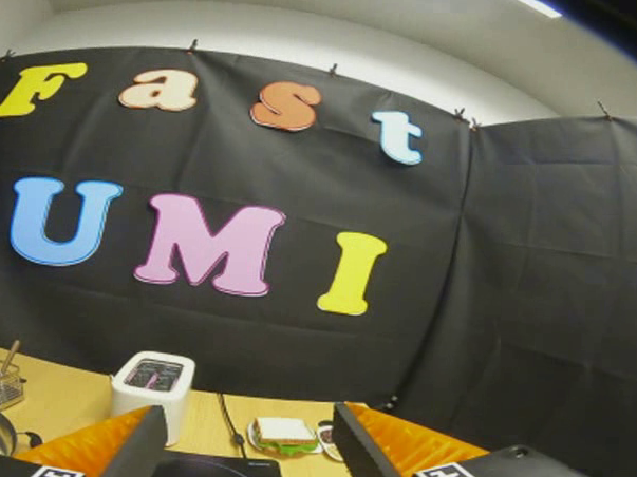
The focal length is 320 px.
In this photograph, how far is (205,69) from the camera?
32.45 inches

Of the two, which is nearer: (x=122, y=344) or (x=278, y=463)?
(x=278, y=463)

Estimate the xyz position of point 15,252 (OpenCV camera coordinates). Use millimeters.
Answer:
(-877, -14, 619)

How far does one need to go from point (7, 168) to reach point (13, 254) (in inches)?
12.78

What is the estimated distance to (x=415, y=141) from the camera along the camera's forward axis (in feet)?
3.28

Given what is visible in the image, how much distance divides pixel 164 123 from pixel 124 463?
931 mm

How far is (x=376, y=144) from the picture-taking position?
0.95m

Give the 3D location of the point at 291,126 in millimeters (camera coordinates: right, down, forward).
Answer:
(-60, -379, 880)

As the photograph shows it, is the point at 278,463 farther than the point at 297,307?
No

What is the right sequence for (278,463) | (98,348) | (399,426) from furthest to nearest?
1. (98,348)
2. (278,463)
3. (399,426)

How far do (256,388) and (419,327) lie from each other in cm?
56.3

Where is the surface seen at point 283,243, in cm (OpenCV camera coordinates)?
(-9.2, 1.4, 84.9)

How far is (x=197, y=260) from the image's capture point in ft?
2.57

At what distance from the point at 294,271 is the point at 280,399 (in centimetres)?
43.0

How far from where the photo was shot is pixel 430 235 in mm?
990

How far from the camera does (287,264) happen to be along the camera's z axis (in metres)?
0.85

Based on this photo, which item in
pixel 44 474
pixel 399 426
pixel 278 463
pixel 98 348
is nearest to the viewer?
pixel 44 474

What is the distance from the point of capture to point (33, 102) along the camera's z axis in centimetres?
58.7

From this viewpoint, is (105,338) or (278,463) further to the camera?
(105,338)

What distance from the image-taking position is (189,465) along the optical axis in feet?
1.12

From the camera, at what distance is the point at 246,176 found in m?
0.83

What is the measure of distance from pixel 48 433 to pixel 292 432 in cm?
48.9

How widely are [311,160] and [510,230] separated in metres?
0.66
